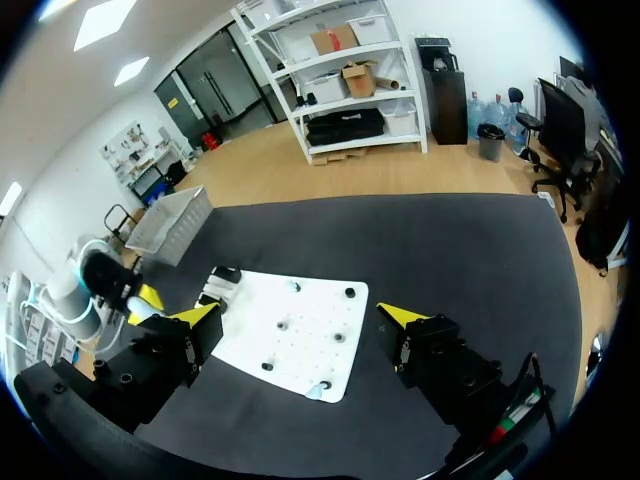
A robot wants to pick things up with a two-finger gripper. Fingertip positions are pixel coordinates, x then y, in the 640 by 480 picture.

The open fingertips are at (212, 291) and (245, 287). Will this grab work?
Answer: No

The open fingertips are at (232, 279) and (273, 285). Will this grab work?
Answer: No

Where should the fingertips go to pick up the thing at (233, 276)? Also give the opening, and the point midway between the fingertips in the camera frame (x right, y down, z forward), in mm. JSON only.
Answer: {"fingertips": [[216, 278], [248, 275]], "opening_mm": 78, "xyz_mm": [-135, 78, 359]}

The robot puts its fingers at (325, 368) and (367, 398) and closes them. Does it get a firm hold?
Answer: No

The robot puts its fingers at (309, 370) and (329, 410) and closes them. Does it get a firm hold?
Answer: Yes

